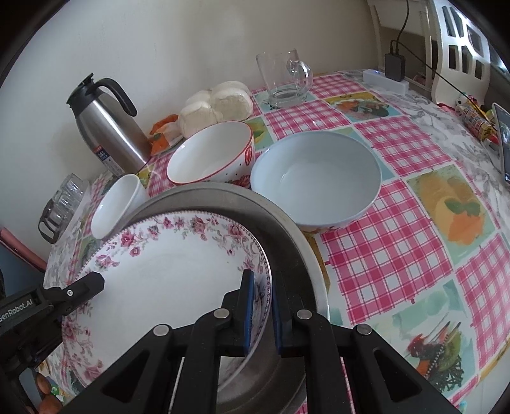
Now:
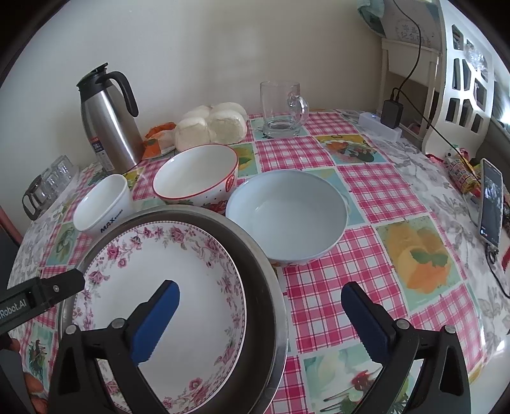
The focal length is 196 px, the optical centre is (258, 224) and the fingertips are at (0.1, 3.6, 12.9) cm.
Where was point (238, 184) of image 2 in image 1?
[256, 156]
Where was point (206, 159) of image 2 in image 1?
[218, 137]
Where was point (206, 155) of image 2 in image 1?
[217, 133]
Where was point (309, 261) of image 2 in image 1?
[348, 224]
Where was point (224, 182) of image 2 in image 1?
[243, 155]
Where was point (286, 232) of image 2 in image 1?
[318, 197]
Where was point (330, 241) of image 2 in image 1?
[368, 199]
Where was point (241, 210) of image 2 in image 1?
[267, 181]
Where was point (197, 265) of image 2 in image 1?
[217, 255]
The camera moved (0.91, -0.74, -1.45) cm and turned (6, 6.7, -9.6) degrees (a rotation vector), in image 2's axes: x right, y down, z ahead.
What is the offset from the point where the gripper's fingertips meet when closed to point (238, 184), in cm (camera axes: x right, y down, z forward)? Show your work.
In image 1: (256, 156)
Lens distortion: small
Corrected for the turn = (256, 156) rotated by (-6, -6.7, 9.6) degrees = (243, 177)
Parallax in y = 177 − 184 = -7 px, too small to triangulate
Estimated depth ≈ 29.2 cm
Right of the camera ≈ -3.1 cm
Down from the camera ≈ -6.1 cm
Offset = (right, down, depth) − fingertips = (-3.1, -6.1, 29.2) − (0.1, 3.6, 12.9) = (-3.2, -9.7, 16.3) cm
Would the fingertips close on that exact spot? no
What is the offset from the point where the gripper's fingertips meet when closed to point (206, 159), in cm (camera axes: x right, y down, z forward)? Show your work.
In image 1: (218, 137)
Lens distortion: small
Corrected for the turn = (218, 137) rotated by (-6, -6.7, 9.6) degrees = (209, 151)
Parallax in y = 151 − 159 = -8 px, too small to triangulate
Estimated depth ≈ 26.2 cm
Right of the camera ≈ -7.4 cm
Down from the camera ≈ -9.4 cm
Offset = (right, down, depth) − fingertips = (-7.4, -9.4, 26.2) − (0.1, 3.6, 12.9) = (-7.5, -13.0, 13.3) cm
Would the fingertips close on that exact spot? no
